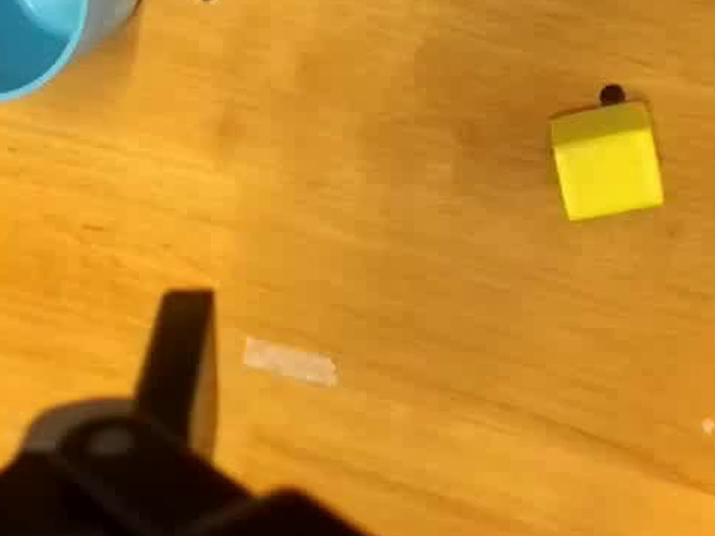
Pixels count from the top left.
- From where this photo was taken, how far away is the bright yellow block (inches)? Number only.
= 13.6
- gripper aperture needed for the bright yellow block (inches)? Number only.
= 1.2
